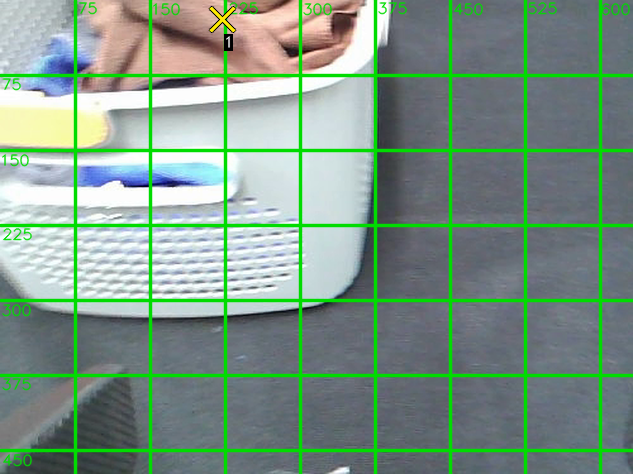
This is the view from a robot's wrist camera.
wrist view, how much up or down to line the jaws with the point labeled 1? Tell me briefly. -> 63 mm up in the wrist view.
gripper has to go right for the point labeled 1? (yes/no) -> no
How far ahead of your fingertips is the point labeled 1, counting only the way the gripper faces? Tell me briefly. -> Still 375 mm.
